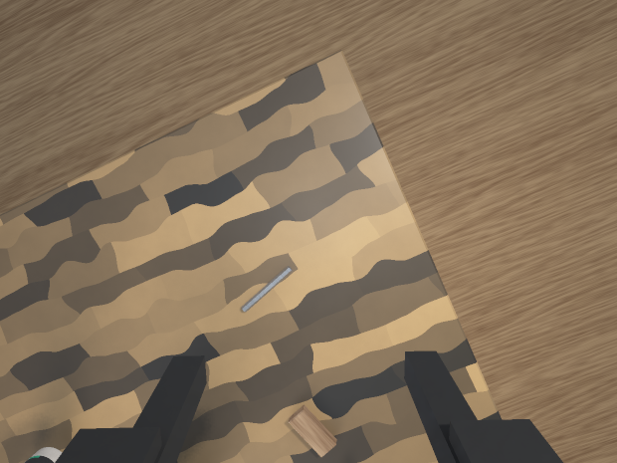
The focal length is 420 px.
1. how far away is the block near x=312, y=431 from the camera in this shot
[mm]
~438 mm
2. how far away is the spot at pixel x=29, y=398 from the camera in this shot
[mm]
~475 mm
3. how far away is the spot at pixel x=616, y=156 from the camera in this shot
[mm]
~1140 mm
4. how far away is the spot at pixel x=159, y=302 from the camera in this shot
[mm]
~449 mm
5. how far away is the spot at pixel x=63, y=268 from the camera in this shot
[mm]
~453 mm
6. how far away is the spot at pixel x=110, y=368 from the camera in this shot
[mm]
~462 mm
